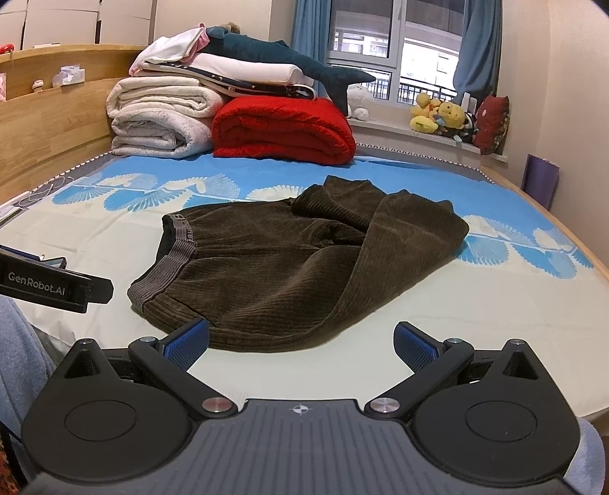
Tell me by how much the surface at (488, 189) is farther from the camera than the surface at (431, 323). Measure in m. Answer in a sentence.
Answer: The surface at (488, 189) is farther by 0.694 meters.
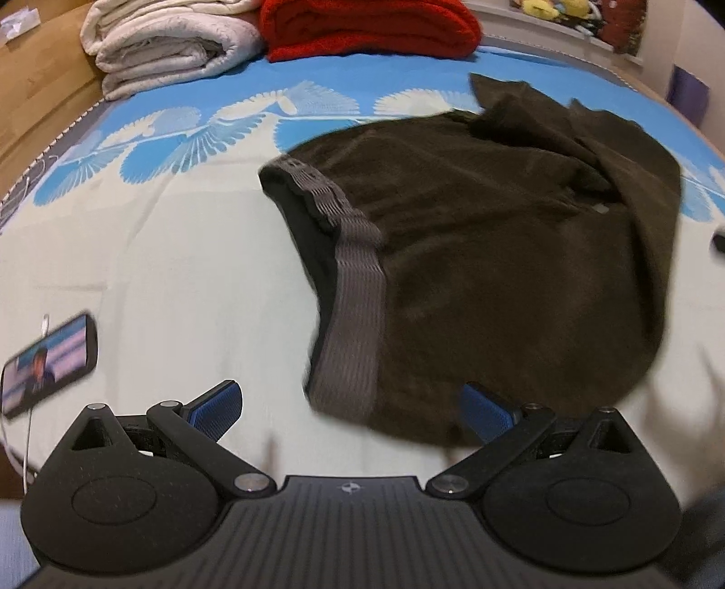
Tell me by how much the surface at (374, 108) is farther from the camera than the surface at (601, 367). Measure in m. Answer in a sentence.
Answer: The surface at (374, 108) is farther by 0.287 meters.
